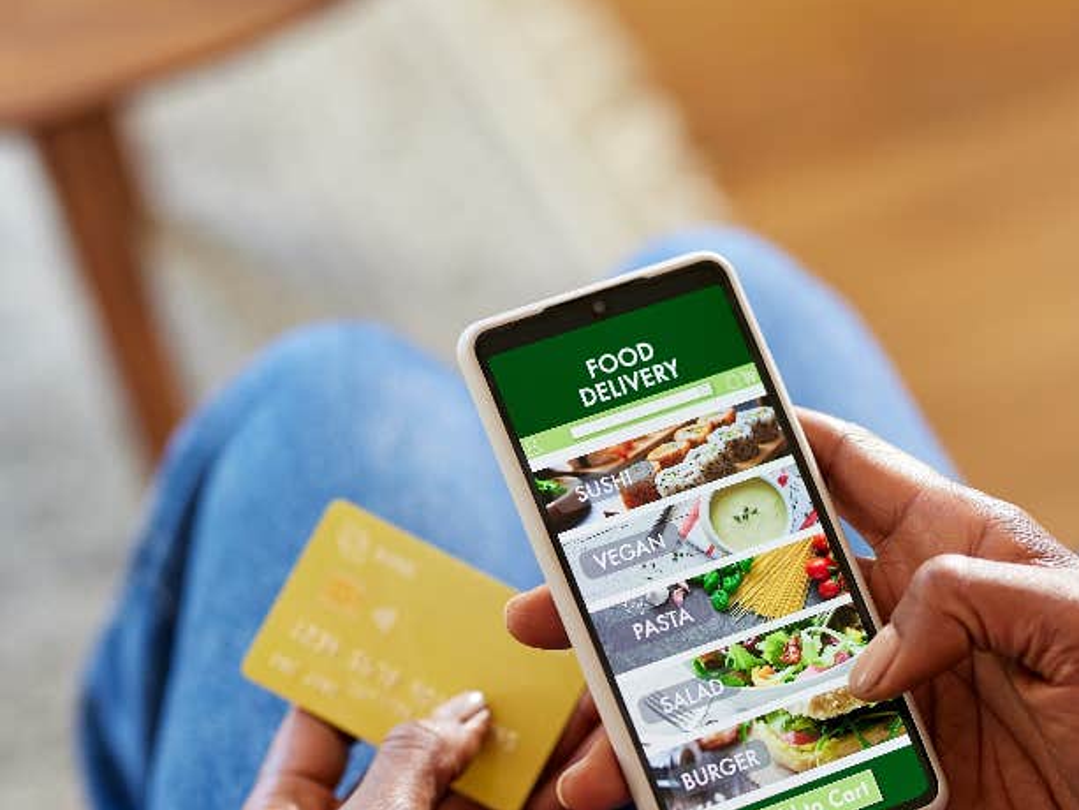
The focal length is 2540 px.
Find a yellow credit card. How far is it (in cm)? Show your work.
Pixel: (412, 648)
Edges: (289, 578), (557, 736)
Span in pixels = √((557 − 289)² + (736 − 578)²) = 311 px
Real span ≈ 8.4 cm
Distance = focal length × real span / span in pixels = 2540 × 8.4 / 311 = 68.6 cm
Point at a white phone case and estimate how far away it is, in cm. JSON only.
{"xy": [585, 638], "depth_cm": 63.2}
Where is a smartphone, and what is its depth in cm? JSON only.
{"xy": [701, 576], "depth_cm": 64.0}
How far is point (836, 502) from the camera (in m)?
0.659
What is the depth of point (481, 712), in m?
0.666
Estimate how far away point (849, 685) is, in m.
0.629
